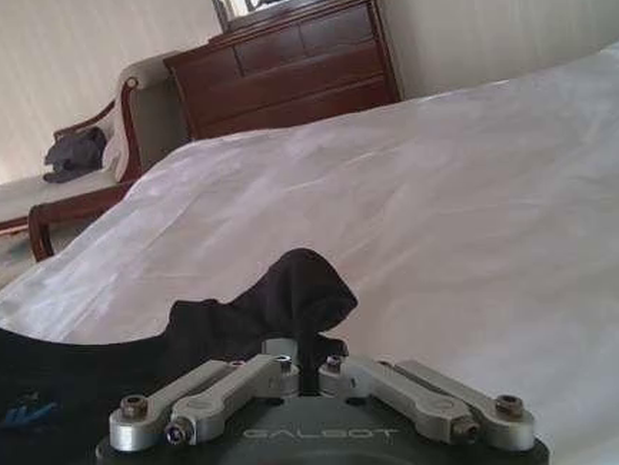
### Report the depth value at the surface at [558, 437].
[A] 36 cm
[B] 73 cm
A

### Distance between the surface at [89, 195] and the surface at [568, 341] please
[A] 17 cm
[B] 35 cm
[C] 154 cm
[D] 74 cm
C

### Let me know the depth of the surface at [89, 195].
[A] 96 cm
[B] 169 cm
B

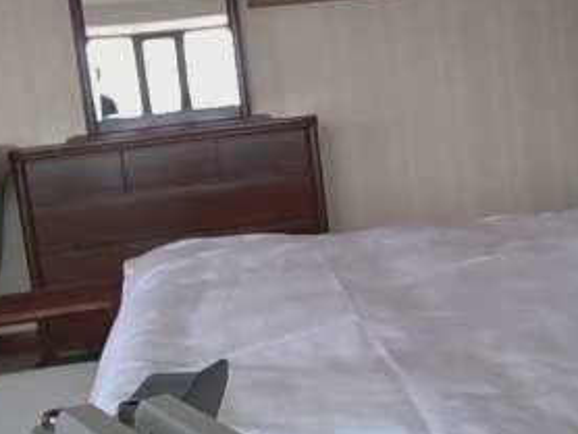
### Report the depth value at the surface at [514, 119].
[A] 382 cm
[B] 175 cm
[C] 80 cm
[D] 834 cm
A

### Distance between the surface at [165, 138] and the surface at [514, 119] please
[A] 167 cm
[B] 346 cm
A

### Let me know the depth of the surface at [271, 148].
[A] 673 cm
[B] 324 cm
B

